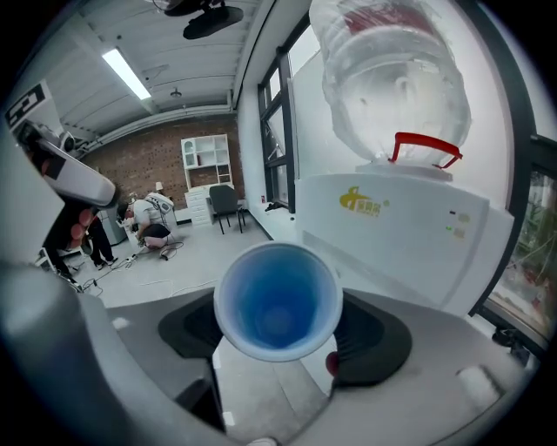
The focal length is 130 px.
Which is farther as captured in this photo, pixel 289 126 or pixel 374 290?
pixel 289 126

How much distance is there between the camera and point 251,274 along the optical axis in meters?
0.090

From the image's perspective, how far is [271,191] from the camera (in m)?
2.344

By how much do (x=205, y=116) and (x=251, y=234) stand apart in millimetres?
2918

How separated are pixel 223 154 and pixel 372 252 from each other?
10.561 feet

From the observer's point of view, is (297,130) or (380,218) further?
(297,130)

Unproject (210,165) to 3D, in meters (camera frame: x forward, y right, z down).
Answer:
(2.595, -1.528, -1.270)

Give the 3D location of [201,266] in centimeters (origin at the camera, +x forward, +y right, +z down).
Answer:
(131.1, -86.7, 48.4)

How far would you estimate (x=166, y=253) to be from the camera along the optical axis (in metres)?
1.523

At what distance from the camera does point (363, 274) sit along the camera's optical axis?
0.501 feet

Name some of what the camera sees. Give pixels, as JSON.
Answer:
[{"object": "cup", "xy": [278, 301]}, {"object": "white water dispenser", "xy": [396, 234]}]

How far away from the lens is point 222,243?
1802 millimetres

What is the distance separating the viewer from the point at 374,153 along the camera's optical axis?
0.540 ft

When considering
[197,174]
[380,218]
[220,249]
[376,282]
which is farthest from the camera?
[197,174]

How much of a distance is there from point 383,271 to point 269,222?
1573 millimetres

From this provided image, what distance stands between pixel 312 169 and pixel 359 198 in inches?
48.17

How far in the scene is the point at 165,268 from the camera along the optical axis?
122.6 cm

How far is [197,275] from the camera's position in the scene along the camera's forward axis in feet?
3.811
